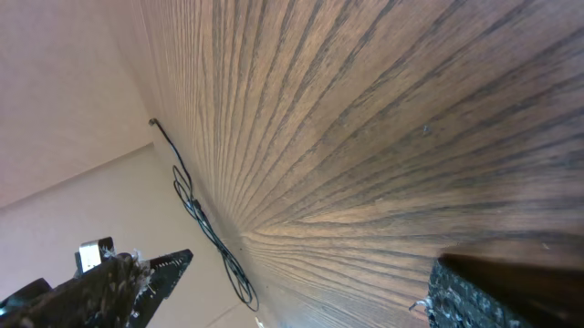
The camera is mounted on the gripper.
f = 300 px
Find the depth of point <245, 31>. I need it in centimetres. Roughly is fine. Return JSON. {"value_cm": 12}
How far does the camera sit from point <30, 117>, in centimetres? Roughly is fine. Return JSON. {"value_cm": 54}
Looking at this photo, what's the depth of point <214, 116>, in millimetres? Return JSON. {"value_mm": 217}
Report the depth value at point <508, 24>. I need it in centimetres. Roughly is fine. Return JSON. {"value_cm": 5}
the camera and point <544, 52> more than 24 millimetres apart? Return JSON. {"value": true}
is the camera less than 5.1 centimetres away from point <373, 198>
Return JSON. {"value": false}
